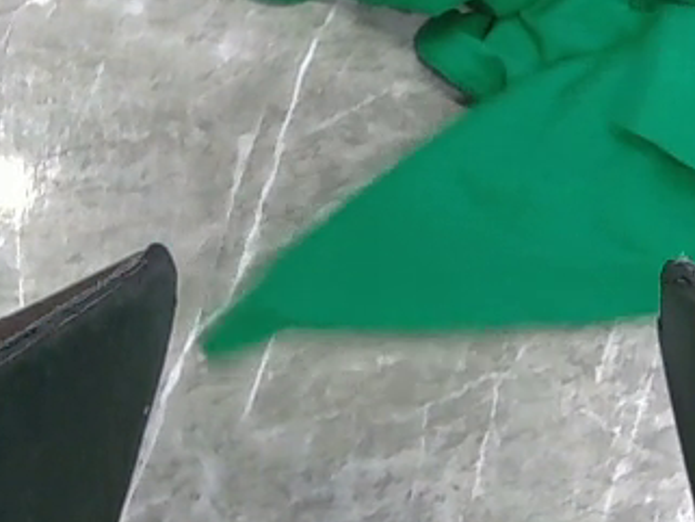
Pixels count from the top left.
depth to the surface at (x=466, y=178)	35 centimeters
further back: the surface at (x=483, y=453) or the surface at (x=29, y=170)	the surface at (x=483, y=453)
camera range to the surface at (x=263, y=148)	34 centimeters
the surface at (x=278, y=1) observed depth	34 centimeters
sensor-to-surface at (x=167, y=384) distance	32 centimeters
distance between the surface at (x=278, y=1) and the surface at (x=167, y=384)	15 centimeters
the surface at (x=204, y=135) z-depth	33 centimeters
